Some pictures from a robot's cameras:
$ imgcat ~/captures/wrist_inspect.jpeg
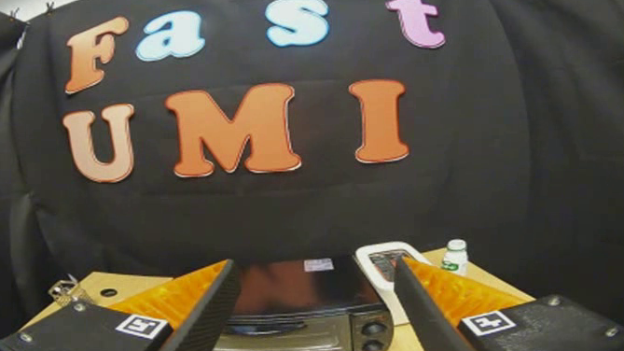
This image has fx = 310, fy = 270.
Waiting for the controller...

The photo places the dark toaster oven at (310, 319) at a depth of 407 mm.
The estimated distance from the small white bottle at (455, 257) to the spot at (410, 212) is 342 mm.
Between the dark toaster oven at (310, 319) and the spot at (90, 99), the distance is 995 mm.
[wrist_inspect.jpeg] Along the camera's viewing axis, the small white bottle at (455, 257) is 594 mm out.
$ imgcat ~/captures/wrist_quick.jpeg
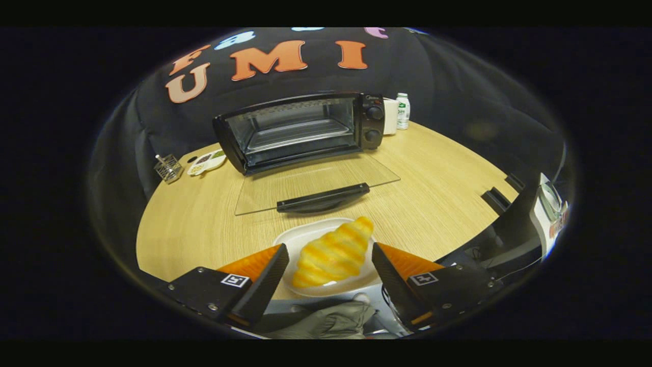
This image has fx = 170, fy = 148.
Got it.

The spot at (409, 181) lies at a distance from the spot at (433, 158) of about 175 mm.
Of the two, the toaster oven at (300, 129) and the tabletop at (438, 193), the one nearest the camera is the tabletop.
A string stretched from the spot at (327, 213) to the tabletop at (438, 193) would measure 237 mm.
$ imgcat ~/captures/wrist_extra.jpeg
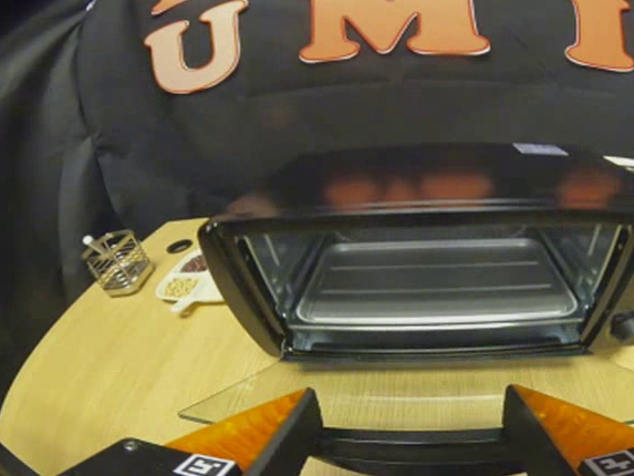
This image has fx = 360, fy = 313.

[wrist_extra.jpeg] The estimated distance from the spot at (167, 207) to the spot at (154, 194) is 67 mm.
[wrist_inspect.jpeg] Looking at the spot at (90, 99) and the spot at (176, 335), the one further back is the spot at (90, 99).
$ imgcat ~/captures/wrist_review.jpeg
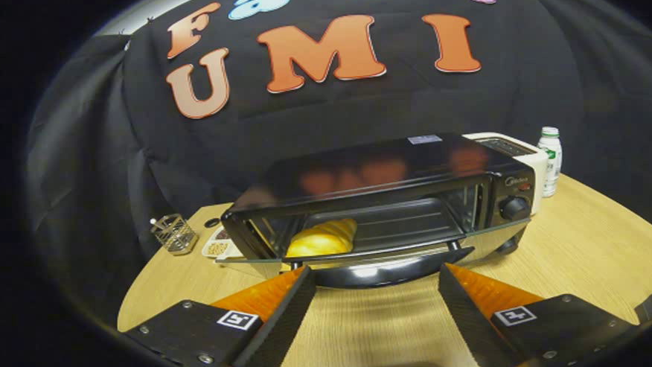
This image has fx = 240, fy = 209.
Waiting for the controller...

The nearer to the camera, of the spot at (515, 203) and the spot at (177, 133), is the spot at (515, 203).
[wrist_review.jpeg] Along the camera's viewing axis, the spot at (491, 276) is 277 mm out.
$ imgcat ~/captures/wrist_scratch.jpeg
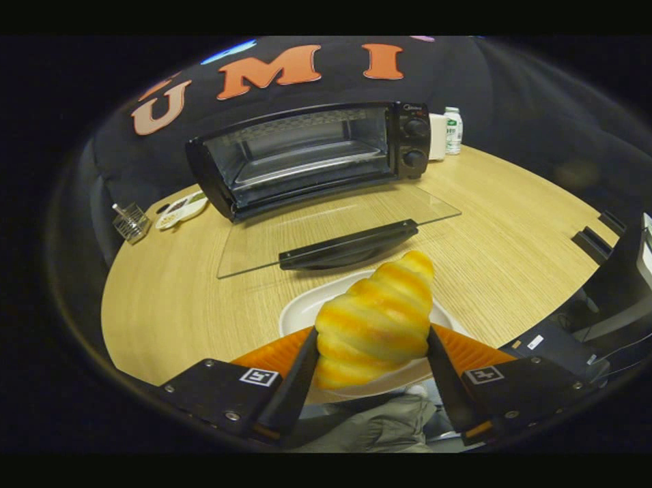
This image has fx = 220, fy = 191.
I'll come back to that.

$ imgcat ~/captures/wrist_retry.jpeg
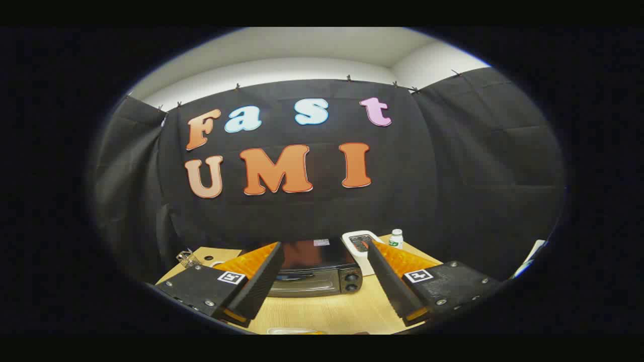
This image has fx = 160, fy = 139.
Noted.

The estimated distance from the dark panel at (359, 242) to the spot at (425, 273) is 600 mm.
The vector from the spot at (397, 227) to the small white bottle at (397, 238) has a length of 399 mm.
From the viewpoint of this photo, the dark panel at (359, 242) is 631 mm away.
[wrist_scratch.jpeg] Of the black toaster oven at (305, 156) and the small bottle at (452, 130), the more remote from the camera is the small bottle.
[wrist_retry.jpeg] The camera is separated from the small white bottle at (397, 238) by 588 mm.
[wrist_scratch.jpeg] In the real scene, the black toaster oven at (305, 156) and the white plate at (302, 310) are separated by 323 mm, point to point.
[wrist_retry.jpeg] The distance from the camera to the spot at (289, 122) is 832 mm.
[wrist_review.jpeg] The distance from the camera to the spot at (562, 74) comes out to 505 mm.
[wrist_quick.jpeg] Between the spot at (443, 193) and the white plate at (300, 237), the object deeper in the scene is the spot at (443, 193).
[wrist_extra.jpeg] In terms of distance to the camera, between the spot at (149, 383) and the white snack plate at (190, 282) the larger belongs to the white snack plate at (190, 282).
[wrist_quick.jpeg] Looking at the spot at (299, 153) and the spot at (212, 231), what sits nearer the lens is the spot at (212, 231).
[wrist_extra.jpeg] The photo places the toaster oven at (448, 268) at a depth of 354 mm.
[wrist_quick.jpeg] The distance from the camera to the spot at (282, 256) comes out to 133 mm.
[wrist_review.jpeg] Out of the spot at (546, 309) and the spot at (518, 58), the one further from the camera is the spot at (518, 58).
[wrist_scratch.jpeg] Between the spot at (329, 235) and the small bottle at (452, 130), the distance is 524 mm.
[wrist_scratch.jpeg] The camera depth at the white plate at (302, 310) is 220 mm.
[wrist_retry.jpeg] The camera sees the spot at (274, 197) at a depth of 861 mm.
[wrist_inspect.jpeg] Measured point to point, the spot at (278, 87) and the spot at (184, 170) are 399 mm apart.
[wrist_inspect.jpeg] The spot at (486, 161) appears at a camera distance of 911 mm.
